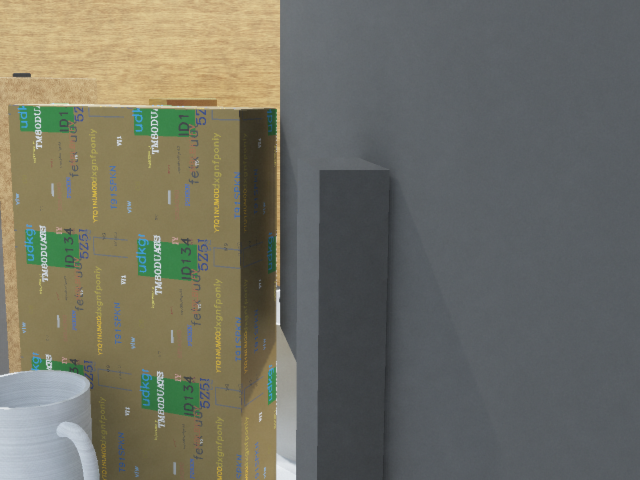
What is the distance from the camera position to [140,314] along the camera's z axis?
64.0cm

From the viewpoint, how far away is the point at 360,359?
320mm

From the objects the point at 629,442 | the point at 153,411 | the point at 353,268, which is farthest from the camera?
the point at 153,411

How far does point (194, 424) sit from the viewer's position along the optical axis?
2.090 feet

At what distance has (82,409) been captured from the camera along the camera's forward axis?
0.607 meters

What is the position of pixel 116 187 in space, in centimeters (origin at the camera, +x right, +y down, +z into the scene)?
(-14.6, -3.8, 63.1)

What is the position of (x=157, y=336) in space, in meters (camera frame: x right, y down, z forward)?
(-0.118, 0.070, 0.637)

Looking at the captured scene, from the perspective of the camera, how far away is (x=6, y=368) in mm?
3287

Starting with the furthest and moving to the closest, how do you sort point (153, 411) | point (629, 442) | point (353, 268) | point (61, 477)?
1. point (153, 411)
2. point (61, 477)
3. point (353, 268)
4. point (629, 442)

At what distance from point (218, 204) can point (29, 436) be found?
19.8 cm

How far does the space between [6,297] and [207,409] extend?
283.3 centimetres

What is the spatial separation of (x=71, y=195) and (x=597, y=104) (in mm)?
539

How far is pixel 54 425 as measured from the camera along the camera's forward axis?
23.11 inches

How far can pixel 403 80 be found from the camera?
0.295 metres

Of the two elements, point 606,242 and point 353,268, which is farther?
point 353,268

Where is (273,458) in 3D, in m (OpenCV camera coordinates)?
(-0.036, 0.168, 0.678)

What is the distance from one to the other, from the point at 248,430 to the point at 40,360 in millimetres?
178

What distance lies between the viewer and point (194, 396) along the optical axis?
63.3 cm

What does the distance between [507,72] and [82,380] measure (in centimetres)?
50.3

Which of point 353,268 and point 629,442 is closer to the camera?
point 629,442

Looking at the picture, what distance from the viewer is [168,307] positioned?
0.630 meters

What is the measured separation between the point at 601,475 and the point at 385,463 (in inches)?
6.92
